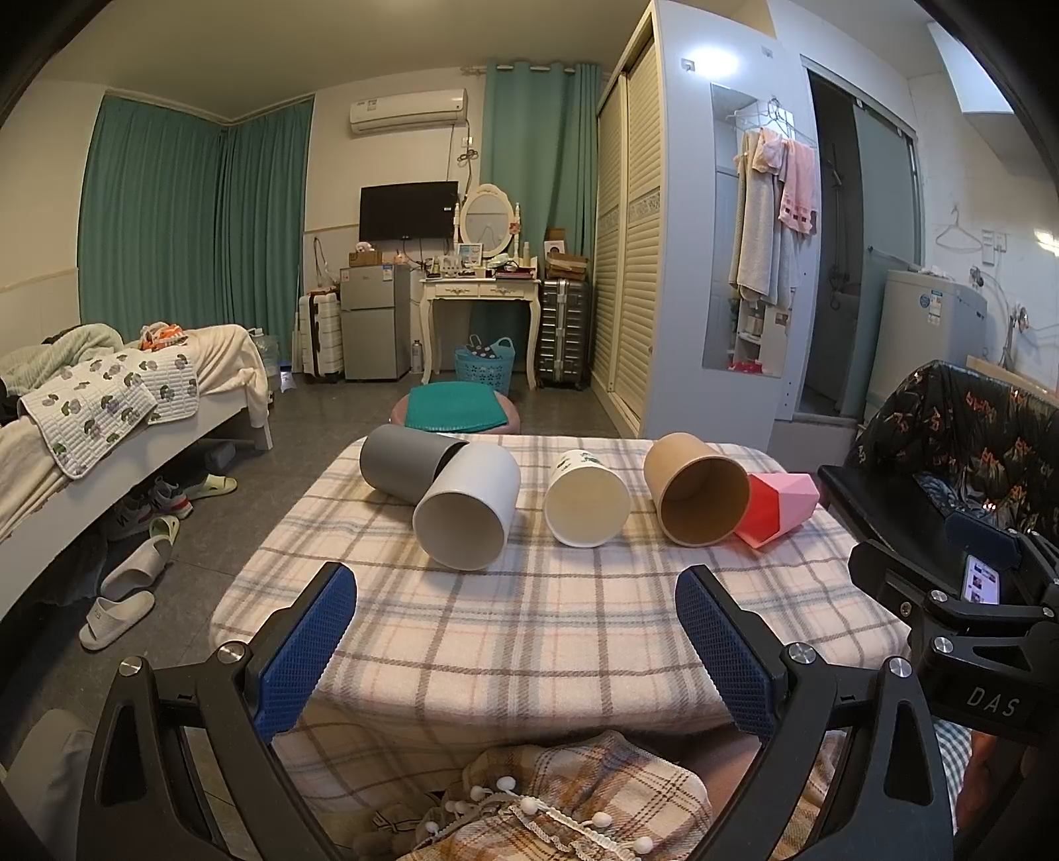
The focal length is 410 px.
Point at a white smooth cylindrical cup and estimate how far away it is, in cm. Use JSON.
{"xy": [461, 521], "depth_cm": 28.8}
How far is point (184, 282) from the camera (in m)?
2.28
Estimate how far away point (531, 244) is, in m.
2.58
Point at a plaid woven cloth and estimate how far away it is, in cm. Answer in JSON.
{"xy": [556, 644], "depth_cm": 23.8}
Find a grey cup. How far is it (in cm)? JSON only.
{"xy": [402, 461], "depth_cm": 35.8}
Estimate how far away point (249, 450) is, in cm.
163.7
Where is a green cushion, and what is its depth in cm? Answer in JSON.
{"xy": [468, 408], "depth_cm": 79.0}
